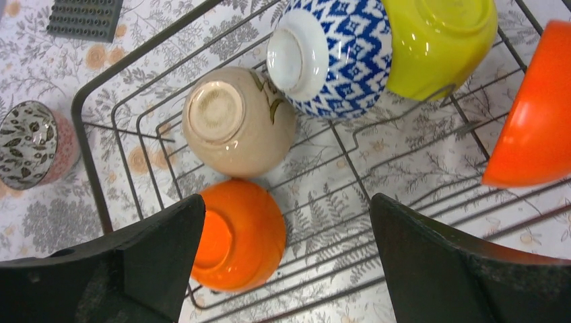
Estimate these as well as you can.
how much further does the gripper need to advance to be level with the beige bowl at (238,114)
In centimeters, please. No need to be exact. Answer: 11 centimeters
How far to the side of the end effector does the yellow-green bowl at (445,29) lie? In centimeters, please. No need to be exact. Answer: 11 centimeters right
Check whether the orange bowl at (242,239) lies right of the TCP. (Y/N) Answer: N
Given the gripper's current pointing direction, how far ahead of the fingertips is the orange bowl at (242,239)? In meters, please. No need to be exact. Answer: 0.03 meters
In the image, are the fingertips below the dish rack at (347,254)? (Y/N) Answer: N
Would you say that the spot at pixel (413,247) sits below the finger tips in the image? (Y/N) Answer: Y
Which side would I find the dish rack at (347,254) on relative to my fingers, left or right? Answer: right
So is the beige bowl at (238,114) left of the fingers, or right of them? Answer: left
